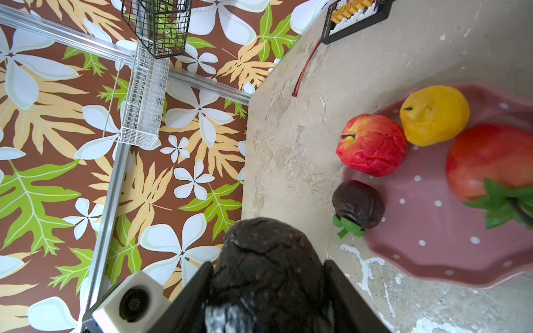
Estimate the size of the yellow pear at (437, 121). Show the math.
True size ≈ 5.2 cm
Edge pixels: (427, 87), (443, 141)
Apparent size = √((443 - 427)² + (141 - 87)²) = 56 px
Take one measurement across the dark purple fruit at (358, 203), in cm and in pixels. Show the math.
True size ≈ 4.6 cm
Edge pixels: (350, 220), (368, 185)
Apparent size = √((368 - 350)² + (220 - 185)²) = 39 px
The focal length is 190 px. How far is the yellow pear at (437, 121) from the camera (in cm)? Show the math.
Distance from the camera = focal length · true size / apparent size = 190 · 5.2 / 56 = 17.6 cm
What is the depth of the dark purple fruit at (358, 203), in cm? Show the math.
Distance from the camera = focal length · true size / apparent size = 190 · 4.6 / 39 = 22.4 cm
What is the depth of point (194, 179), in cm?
69.9
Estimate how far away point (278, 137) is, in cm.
54.0
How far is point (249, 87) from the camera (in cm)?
80.4
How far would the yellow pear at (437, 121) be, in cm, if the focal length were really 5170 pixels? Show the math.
Distance from the camera = focal length · true size / apparent size = 5170 · 5.2 / 56 = 480.1 cm
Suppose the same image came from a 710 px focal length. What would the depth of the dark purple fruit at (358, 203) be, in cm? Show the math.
Distance from the camera = focal length · true size / apparent size = 710 · 4.6 / 39 = 83.7 cm
